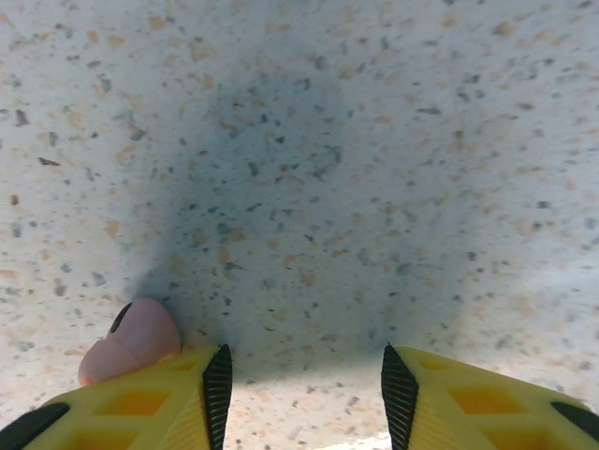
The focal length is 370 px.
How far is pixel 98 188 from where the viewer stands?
8.2 cm

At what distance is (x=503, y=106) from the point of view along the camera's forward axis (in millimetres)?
83

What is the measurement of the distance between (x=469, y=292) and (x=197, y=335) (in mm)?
71

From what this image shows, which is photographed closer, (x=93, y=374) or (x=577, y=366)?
(x=93, y=374)

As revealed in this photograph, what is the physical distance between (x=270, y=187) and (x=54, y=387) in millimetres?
77

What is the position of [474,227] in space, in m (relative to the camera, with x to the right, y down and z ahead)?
(0.043, 0.000, 0.090)

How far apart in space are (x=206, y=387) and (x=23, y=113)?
6.9cm

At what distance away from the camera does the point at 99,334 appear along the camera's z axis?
0.091 m

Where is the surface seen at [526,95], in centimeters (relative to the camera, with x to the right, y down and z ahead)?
(5.2, -3.1, 8.3)

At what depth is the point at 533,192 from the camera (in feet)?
0.292

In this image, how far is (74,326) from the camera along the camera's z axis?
0.297 ft

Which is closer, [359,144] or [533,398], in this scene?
[533,398]

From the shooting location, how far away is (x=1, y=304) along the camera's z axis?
8.8 centimetres

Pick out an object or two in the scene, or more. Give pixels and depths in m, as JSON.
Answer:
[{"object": "salmon-pink earbud", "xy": [130, 338], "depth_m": 0.081}]

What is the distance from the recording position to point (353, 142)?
0.083 m

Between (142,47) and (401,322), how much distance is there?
0.290ft

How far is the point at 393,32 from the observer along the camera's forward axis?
0.256 ft
